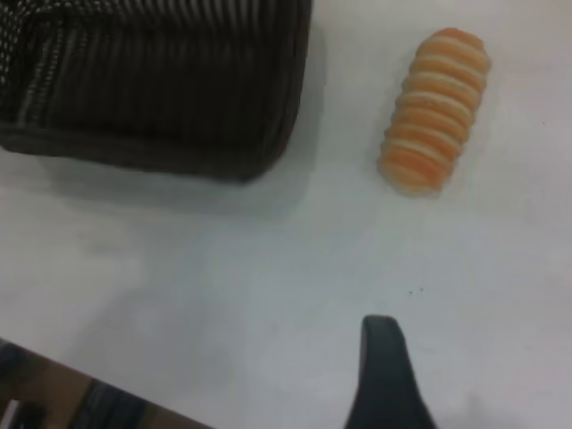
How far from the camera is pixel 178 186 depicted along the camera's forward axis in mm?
494

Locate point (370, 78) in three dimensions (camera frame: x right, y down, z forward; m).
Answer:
(0.082, -0.130, 0.502)

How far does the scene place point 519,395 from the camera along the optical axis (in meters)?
0.396

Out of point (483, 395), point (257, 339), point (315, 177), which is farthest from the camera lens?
point (315, 177)

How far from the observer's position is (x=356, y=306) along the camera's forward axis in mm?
435

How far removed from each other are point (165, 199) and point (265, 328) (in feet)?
0.491

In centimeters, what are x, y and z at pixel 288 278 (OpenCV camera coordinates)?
(0.6, 4.9, 45.0)

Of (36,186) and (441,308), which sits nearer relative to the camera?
(441,308)

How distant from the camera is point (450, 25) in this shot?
508 millimetres

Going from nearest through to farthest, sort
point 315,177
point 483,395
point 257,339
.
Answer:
point 483,395
point 257,339
point 315,177

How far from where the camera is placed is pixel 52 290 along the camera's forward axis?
1.568ft

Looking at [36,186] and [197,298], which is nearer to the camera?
[197,298]

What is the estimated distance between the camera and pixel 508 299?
16.52 inches

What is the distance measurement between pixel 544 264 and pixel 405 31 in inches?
9.63

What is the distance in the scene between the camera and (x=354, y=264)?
1.462 feet

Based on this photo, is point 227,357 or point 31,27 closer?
point 227,357

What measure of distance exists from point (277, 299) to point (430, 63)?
9.19 inches

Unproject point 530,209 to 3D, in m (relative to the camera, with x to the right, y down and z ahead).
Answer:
(0.200, -0.007, 0.440)

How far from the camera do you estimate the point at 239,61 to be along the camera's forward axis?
19.86 inches

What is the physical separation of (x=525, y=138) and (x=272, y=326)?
0.868 ft

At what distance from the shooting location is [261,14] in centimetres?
47.1

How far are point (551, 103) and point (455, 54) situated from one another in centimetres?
9.6

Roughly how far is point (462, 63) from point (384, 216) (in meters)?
0.141
